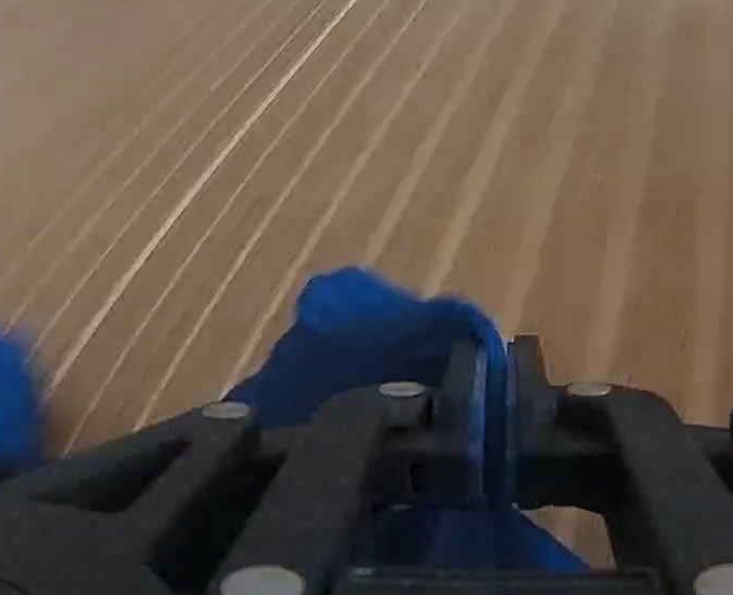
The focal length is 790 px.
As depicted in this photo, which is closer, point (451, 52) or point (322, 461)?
point (322, 461)

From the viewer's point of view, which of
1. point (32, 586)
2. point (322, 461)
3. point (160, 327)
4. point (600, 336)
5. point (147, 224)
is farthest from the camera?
point (147, 224)

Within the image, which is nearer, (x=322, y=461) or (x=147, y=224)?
(x=322, y=461)

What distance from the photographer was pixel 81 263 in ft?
1.136

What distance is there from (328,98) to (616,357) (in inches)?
8.63

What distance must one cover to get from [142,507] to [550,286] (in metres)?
0.180

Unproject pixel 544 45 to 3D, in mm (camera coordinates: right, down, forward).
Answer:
(79, -112, 341)

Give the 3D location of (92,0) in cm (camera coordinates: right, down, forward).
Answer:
(-27.4, -27.4, 71.0)

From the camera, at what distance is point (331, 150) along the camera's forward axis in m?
0.339

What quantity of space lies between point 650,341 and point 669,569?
6.03 inches

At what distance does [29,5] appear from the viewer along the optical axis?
2.651ft

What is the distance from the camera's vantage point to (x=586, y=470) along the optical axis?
9.3 centimetres

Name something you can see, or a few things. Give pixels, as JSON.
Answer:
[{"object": "blue garment", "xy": [374, 333]}]

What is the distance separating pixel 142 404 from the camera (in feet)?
0.862

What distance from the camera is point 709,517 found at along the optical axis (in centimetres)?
6.7

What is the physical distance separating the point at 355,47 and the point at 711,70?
0.638 ft

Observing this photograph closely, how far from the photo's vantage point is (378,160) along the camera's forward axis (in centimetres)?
32.0

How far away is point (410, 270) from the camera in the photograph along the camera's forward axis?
0.263m
